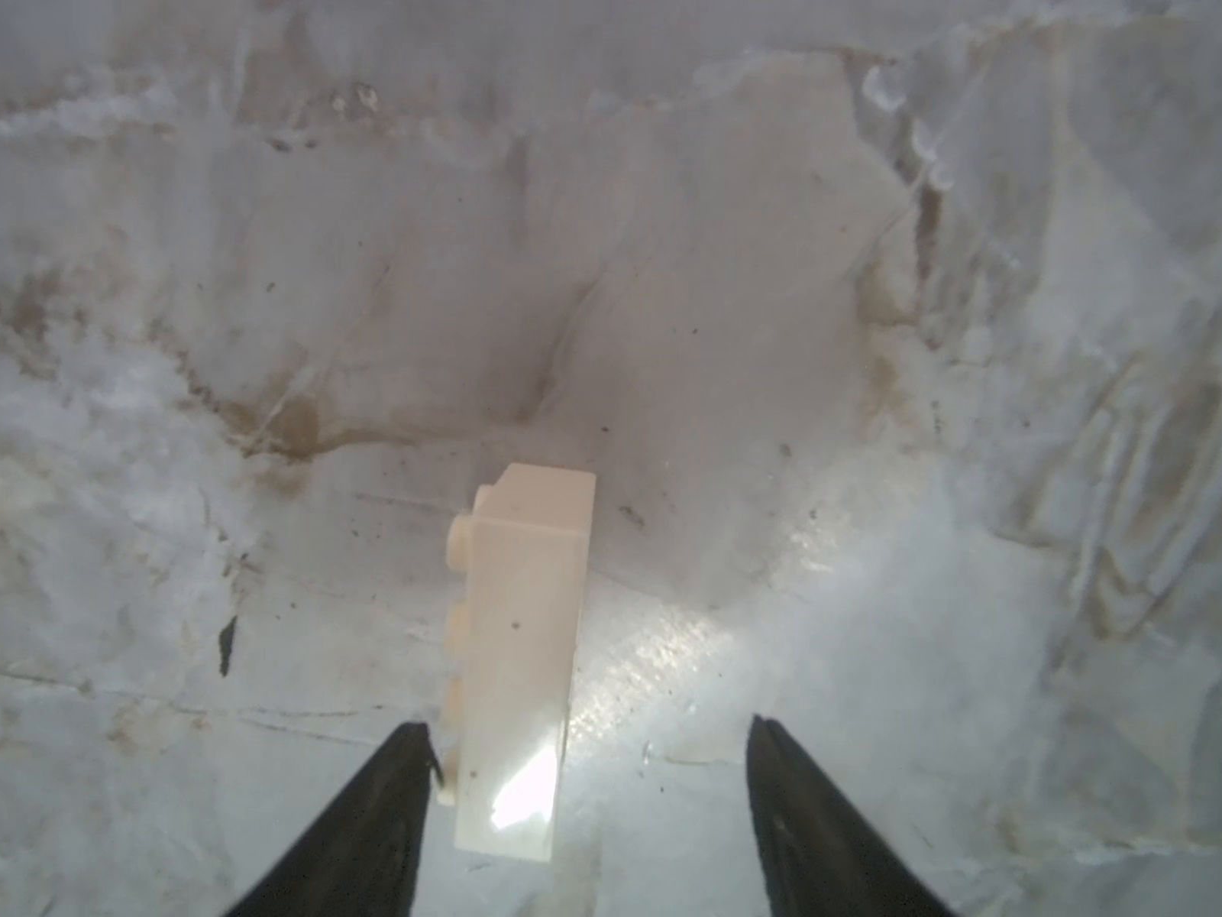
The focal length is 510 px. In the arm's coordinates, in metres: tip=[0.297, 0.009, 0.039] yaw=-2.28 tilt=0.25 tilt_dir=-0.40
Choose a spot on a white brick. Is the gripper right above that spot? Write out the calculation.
White brick: pixel (517, 658)
Spot straight below the gripper: (604, 654)
Gap right in the image ≈ -0.013 m
Gap up in the image ≈ 0.019 m
Image right, in the arm's axes = (cos(yaw), sin(yaw)) = (cos(-2.28), sin(-2.28)) = (-0.651, -0.759)
Image up, in the arm's axes = (-sin(yaw), cos(yaw)) = (0.759, -0.651)
Move = gap right × image right + gap up × image up = -0.013 × (-0.651, -0.759) + 0.019 × (0.759, -0.651) = (0.023, -0.003) m
New position = tip + move = (0.297, 0.009) + (0.023, -0.003) = (0.320, 0.006) m
Length of the move = √(0.023² + (-0.003)²) = 0.023 m
Lined up (within 0.02 m)? 0.023 ≥ 0.02, so no
